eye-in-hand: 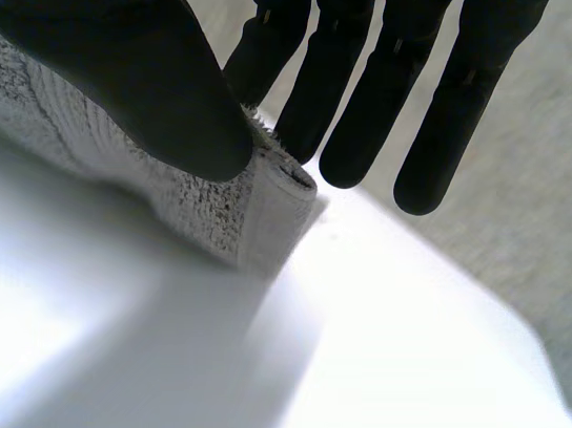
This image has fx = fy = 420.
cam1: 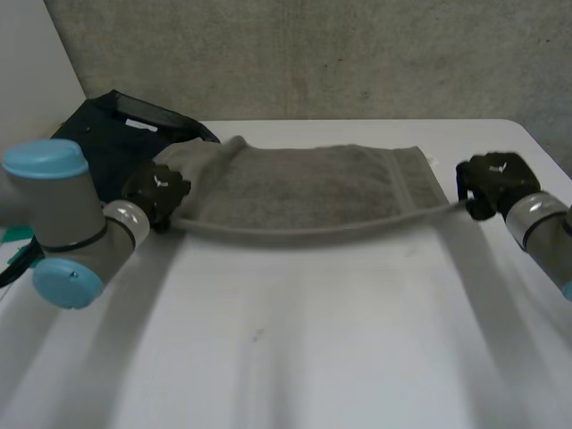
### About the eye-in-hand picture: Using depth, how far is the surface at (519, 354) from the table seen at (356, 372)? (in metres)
0.286 meters

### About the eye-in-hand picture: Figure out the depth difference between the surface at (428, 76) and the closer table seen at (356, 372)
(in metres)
0.157 meters

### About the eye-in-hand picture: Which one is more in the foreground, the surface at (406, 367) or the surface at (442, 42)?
the surface at (406, 367)

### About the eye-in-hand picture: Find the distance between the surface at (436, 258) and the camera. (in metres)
0.582 meters

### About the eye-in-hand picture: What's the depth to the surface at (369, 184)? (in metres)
0.603 meters

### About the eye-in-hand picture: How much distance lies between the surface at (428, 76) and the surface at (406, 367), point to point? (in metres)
0.363 meters

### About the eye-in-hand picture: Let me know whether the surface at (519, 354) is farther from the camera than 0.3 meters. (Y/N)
Y

